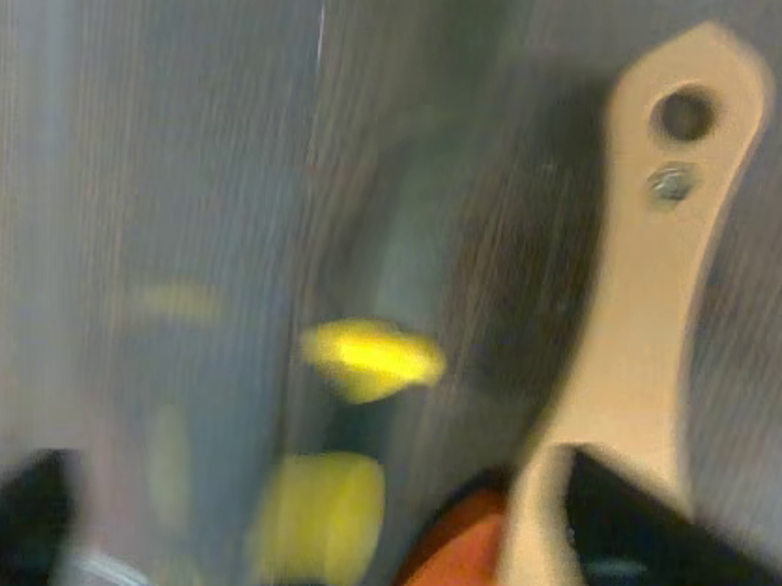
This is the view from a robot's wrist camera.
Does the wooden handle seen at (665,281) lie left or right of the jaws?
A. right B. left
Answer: A.
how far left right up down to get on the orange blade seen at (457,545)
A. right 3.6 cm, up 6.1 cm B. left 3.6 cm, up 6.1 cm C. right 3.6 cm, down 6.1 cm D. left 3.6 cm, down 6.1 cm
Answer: C.
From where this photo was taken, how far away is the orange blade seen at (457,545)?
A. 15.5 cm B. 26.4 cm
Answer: A.
